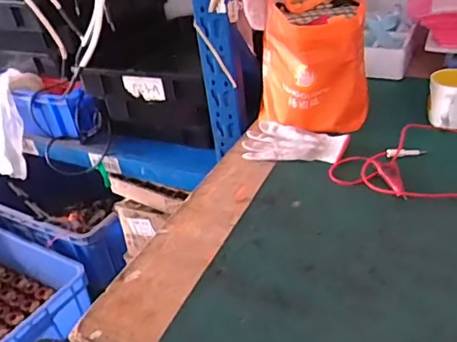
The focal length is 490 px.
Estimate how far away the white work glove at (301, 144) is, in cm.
92.0
